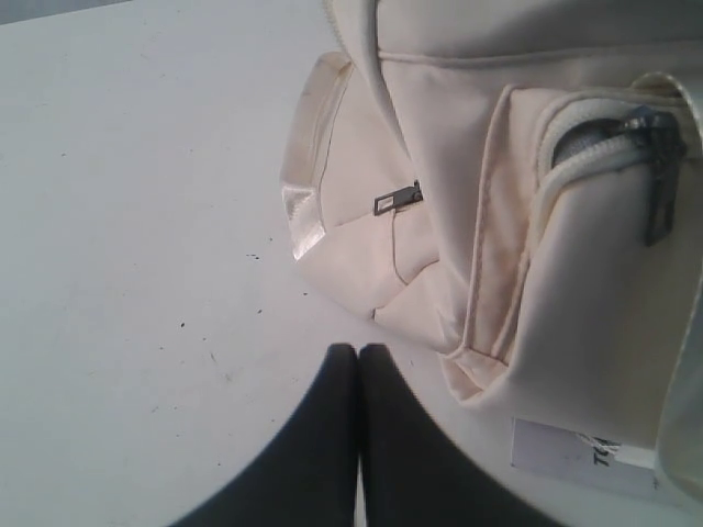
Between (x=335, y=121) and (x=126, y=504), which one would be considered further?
(x=335, y=121)

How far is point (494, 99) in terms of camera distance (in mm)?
141

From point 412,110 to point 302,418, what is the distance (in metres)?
0.096

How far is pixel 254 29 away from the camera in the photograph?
0.550 metres

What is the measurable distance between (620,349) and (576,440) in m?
0.085

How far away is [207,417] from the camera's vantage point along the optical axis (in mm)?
249

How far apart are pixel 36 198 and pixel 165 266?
0.452ft

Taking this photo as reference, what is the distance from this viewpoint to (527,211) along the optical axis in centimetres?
14.7

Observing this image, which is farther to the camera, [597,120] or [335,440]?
[597,120]

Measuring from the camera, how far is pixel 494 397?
0.572ft

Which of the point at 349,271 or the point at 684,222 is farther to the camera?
the point at 349,271

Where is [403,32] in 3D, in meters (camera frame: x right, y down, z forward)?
(0.014, -0.054, 0.142)

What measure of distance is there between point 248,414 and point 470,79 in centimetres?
17.9

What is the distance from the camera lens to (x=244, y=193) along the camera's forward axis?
1.182 feet

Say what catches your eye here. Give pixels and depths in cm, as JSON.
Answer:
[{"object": "white label", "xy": [571, 452], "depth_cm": 21.4}]

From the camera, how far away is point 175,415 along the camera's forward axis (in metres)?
0.252

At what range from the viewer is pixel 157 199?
36.9 centimetres

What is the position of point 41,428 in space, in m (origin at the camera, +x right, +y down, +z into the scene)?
(-0.146, 0.090, 0.258)
